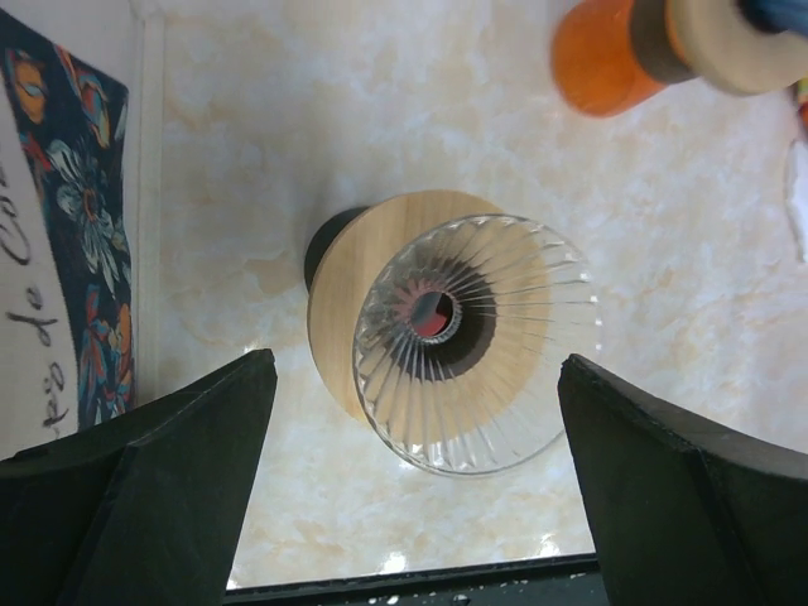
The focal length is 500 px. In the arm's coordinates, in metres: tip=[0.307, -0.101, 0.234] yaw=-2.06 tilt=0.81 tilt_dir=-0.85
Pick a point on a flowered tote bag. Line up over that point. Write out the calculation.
Flowered tote bag: pixel (66, 106)
Where the gripper would land: (381, 345)
Offset right in the image ~ -0.114 m
Offset up in the image ~ 0.095 m
Image right, in the arm's axes = (cos(yaw), sin(yaw)) = (cos(-2.06), sin(-2.06)) = (-0.470, -0.883)
Image up, in the arm's axes = (-sin(yaw), cos(yaw)) = (0.883, -0.470)
Move = offset right * image right + offset up * image up = -0.114 * (-0.470, -0.883) + 0.095 * (0.883, -0.470) = (0.137, 0.056) m
Target = tip + move = (0.307, -0.101) + (0.137, 0.056) = (0.444, -0.045) m
Distance to move = sqrt(0.137**2 + 0.056**2) = 0.148 m
Lined up to begin with (within 0.02 m)? 0.148 >= 0.02, so no
